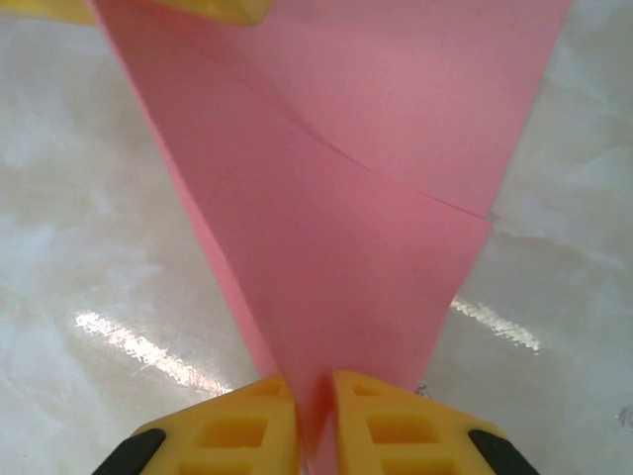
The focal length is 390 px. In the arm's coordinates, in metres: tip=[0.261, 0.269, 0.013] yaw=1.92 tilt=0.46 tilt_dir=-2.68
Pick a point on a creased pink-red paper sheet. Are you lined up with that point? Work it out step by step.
Creased pink-red paper sheet: at (337, 136)
Going straight down, the gripper lands at: (319, 388)
Error right in the image: about 0.005 m
Error up in the image: about 0.062 m
Image right, in the arm's axes = (cos(yaw), sin(yaw)) = (cos(1.92), sin(1.92)) = (-0.342, 0.940)
Image up, in the arm's axes = (-sin(yaw), cos(yaw)) = (-0.940, -0.342)
Move = error right * image right + error up * image up = 0.005 * (-0.342, 0.940) + 0.062 * (-0.940, -0.342) = (-0.060, -0.017) m
Target = tip + move = (0.261, 0.269) + (-0.060, -0.017) = (0.201, 0.252) m
Distance to move = sqrt((-0.060)^2 + (-0.017)^2) = 0.062 m
Lined up (within 0.02 m)? 0.062 >= 0.02, so no
